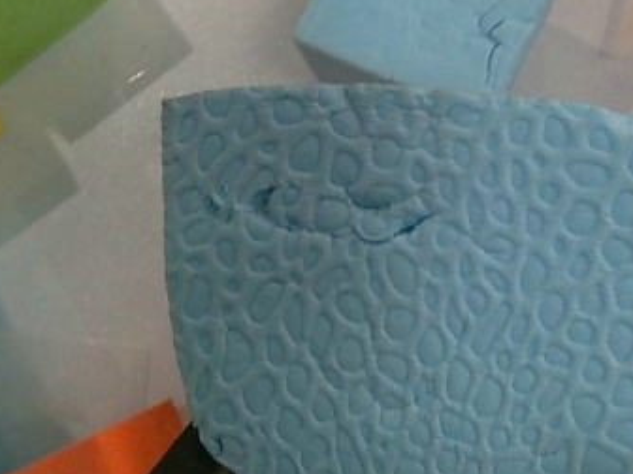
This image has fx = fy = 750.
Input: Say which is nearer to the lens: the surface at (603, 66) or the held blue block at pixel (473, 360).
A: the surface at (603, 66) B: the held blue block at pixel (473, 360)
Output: B
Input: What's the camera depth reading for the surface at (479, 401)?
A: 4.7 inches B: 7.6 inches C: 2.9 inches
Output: C
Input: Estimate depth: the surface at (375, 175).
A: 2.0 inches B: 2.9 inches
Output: B
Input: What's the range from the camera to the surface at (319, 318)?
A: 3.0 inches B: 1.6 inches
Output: A
